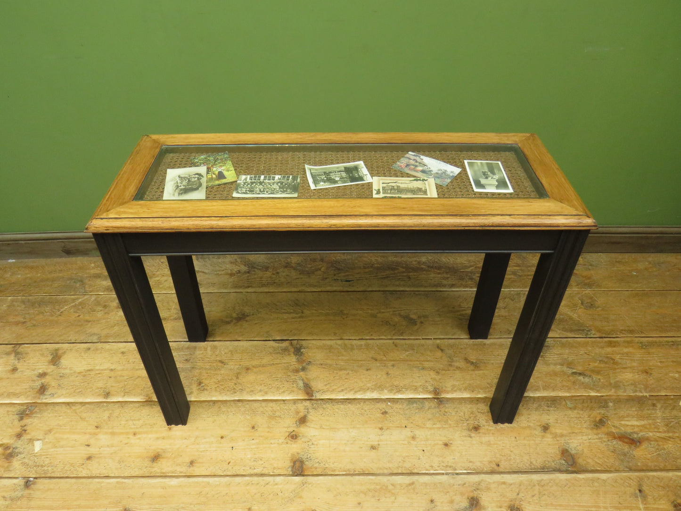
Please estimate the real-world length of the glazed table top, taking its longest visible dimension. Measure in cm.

Around 97 centimeters

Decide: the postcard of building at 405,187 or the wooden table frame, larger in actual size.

The wooden table frame

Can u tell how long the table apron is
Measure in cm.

Around 88 centimeters

